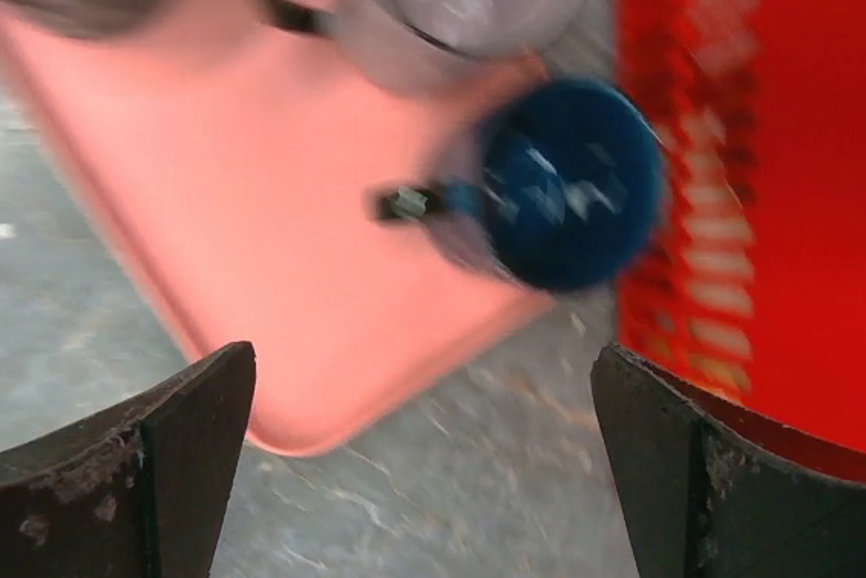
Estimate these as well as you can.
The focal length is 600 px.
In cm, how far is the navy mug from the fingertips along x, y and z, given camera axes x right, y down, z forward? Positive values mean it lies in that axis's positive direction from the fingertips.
(6.1, -6.4, 16.9)
